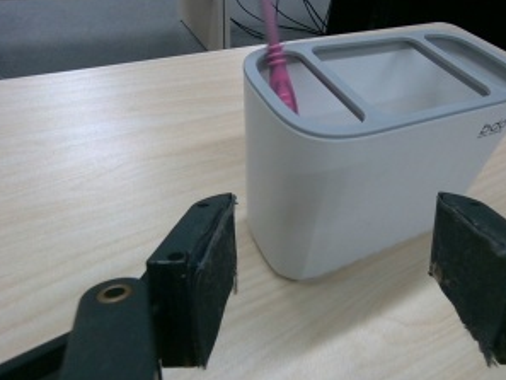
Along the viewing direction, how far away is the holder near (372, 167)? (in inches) 6.6 inches
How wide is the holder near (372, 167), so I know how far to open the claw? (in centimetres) 14.2 centimetres
